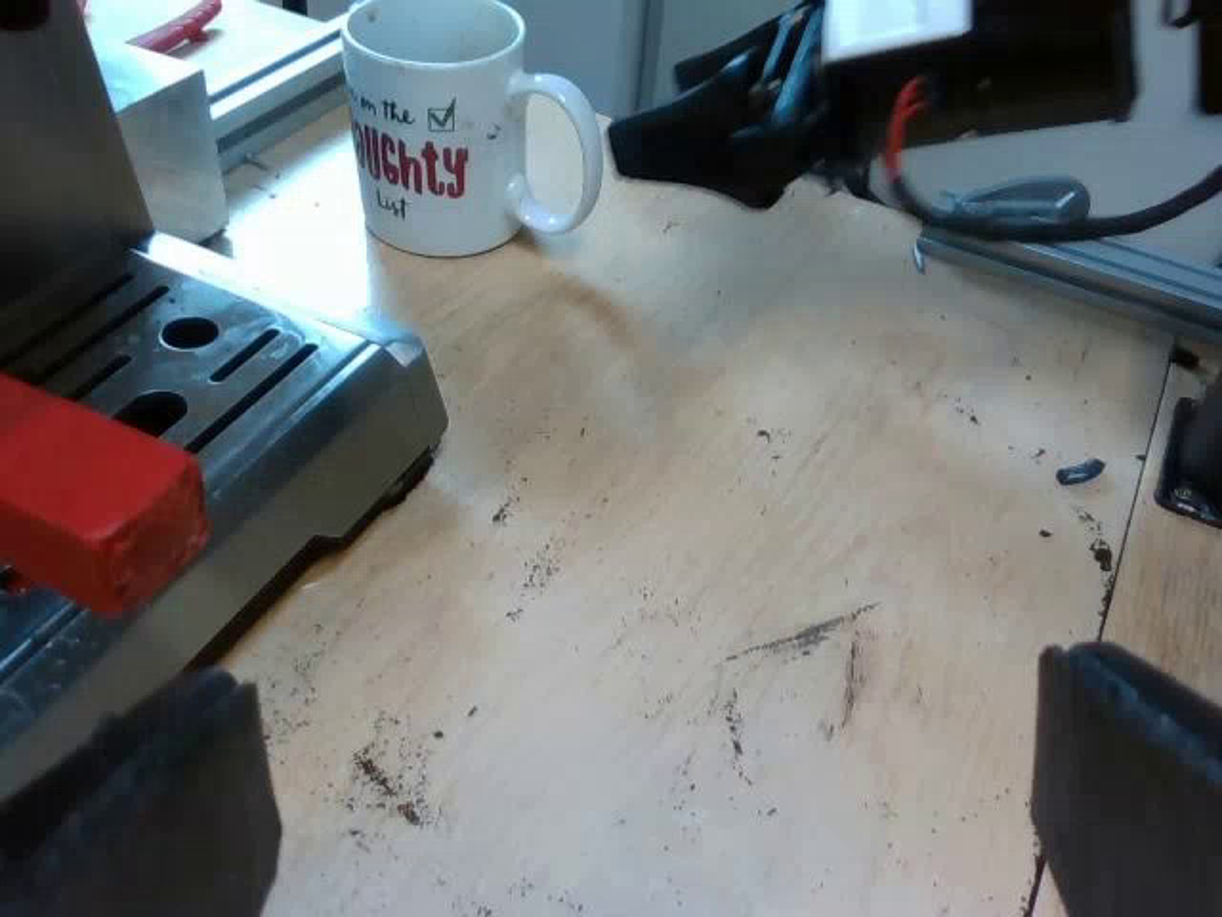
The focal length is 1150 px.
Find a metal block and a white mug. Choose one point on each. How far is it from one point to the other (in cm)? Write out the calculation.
Metal block: pixel (167, 134), depth: about 49.1 cm
White mug: pixel (436, 125), depth: about 50.4 cm
Difference across the image: about 11.1 cm
Depth difference = 50.4 - 49.1 = 1.3 cm
Straight-line distance = sqrt(difference across the image^2 + depth difference^2) = sqrt(11.1^2 + 1.3^2) = 11.2 cm
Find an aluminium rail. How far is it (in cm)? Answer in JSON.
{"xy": [1070, 258], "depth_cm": 58.2}
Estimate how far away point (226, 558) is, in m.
0.350
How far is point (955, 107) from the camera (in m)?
0.398
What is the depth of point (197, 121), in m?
0.505
